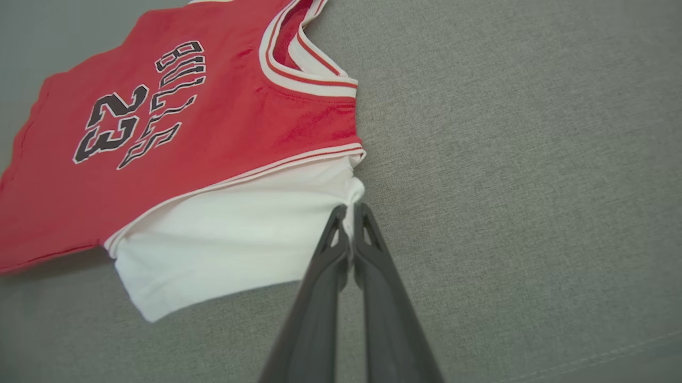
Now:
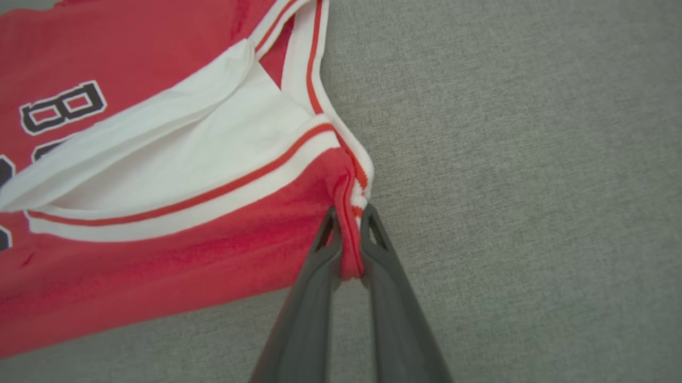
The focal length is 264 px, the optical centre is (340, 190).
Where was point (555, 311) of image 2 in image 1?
[510, 235]
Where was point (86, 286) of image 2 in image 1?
hidden
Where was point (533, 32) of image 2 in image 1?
[485, 49]
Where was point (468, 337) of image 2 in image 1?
[446, 255]
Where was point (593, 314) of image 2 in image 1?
[541, 237]
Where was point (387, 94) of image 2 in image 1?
[383, 100]
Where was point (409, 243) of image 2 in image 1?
[402, 194]
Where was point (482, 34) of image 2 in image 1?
[448, 55]
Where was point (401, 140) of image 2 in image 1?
[393, 128]
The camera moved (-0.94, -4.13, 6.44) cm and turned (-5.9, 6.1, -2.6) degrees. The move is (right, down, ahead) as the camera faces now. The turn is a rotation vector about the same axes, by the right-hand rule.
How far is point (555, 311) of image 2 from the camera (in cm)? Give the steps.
Same point in image 1: (510, 235)
Lens distortion: small
Without the rotation = (510, 235) rotated by (5.9, -6.1, 2.6) degrees = (469, 212)
Parallax in y = 212 − 311 = -99 px
Pixels from centre = 212 − 190 = 22 px
Depth = (focal length × move down − pixels from centre × move ahead) ÷ parallax = (264 × (-4.13) − 22 × 6.44) ÷ (-99) = (-1090.32 − 141.68) ÷ (-99) = -1232 ÷ (-99) = 12.4 cm
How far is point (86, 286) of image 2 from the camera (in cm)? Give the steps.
Same point in image 1: hidden, so can't triangulate
Estimated depth ≈ 13.0 cm
